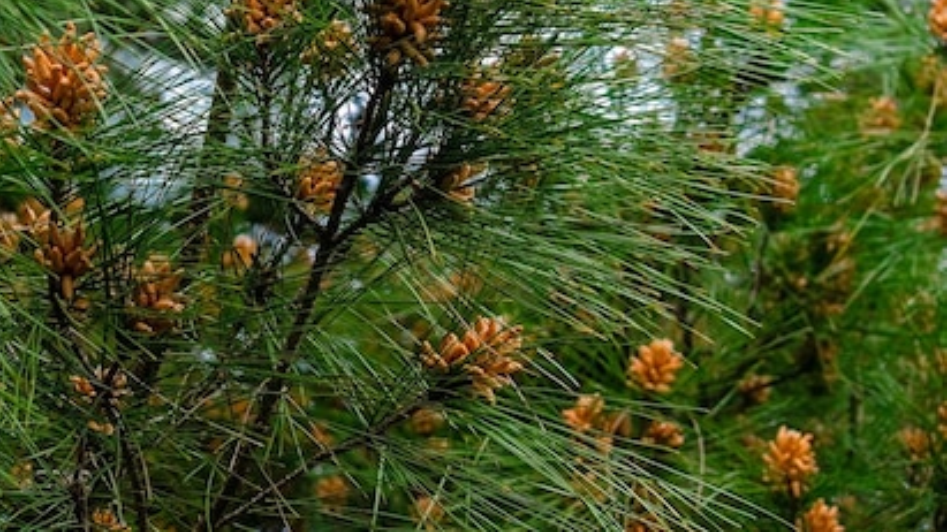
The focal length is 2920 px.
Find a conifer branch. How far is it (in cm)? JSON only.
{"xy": [309, 289], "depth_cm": 124.0}
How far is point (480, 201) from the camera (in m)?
1.246
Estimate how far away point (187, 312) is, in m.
1.216
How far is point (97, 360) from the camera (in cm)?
119.8
